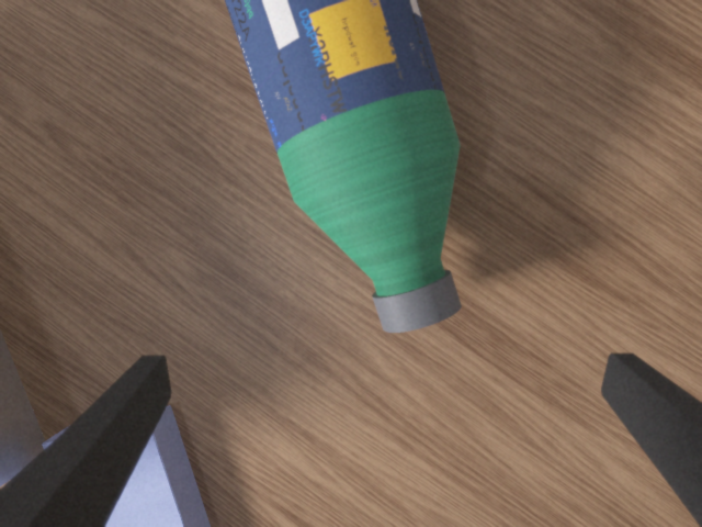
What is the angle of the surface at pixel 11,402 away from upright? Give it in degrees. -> Approximately 0 degrees
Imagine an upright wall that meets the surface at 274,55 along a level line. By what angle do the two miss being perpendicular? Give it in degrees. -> Approximately 29 degrees
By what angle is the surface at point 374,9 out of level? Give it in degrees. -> Approximately 33 degrees
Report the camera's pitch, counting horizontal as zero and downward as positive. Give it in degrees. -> Approximately 77 degrees
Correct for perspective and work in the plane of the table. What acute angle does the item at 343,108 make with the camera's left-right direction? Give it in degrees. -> Approximately 71 degrees
